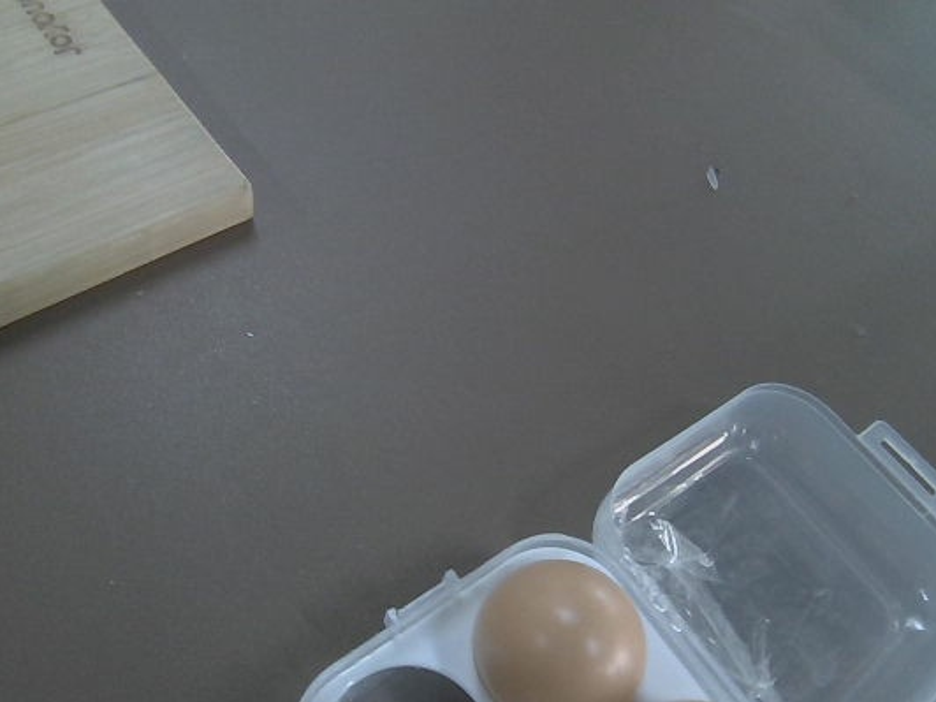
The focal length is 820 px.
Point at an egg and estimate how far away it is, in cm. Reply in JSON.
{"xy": [560, 646], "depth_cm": 18.6}
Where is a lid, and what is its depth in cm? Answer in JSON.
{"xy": [782, 541], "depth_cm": 27.5}
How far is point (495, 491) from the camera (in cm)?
26.7
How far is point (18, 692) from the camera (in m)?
0.214
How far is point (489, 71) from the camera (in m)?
0.367
